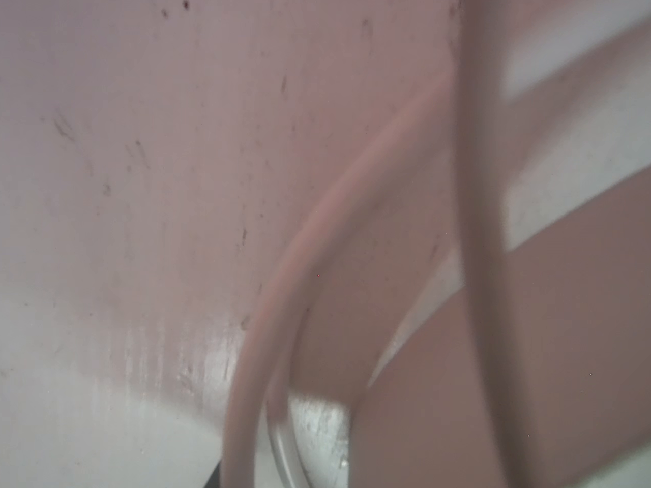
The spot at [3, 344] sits 9 centimetres from the camera.
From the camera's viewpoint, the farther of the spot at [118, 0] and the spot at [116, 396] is the spot at [116, 396].
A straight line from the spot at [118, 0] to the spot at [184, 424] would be 10 centimetres long.
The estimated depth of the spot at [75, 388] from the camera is 9 centimetres.
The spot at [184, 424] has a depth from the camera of 10 centimetres.
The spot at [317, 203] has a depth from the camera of 8 centimetres.
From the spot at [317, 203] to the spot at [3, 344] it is 10 centimetres.
